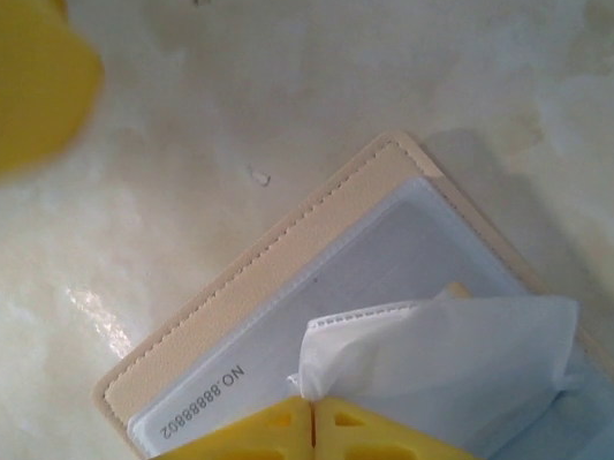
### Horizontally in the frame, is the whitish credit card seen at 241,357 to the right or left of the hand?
Left

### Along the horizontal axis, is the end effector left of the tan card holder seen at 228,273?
No

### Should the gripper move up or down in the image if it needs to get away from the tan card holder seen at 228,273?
Down

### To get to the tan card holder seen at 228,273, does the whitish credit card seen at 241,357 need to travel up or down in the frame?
Up

